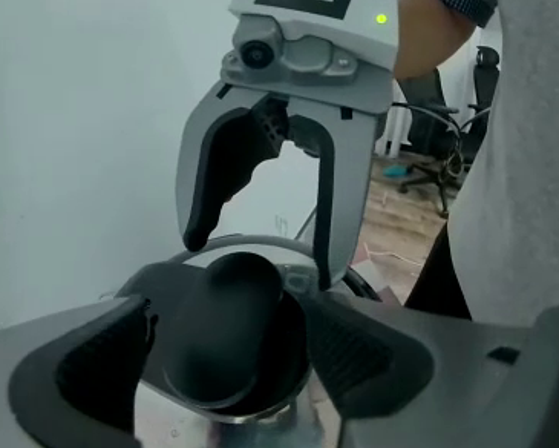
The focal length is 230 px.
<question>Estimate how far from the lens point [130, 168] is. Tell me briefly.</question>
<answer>I'd say 38.9 cm.</answer>
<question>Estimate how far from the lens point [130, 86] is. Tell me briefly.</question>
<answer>I'd say 32.3 cm.</answer>
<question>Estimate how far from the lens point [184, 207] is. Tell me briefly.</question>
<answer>I'd say 13.1 cm.</answer>
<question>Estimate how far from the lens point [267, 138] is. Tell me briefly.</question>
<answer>I'd say 15.3 cm.</answer>
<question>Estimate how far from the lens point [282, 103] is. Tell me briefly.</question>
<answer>I'd say 13.7 cm.</answer>
